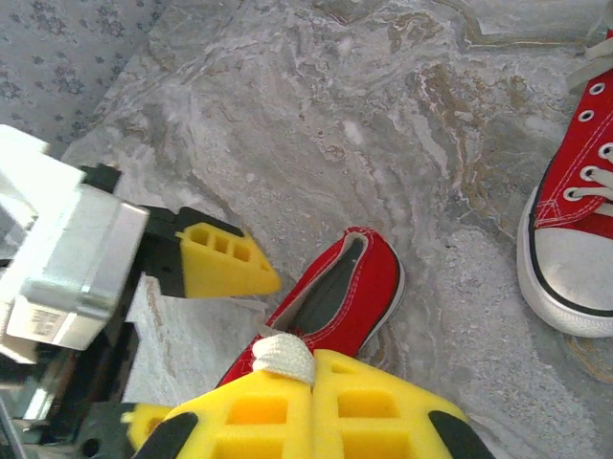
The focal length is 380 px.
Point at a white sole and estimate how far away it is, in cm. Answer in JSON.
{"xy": [565, 319], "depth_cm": 20.3}
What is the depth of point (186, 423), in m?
0.062
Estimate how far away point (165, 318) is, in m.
0.374
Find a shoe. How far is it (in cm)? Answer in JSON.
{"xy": [350, 291], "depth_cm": 23.5}
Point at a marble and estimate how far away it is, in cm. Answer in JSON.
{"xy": [299, 120], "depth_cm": 38.6}
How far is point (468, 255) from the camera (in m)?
0.270
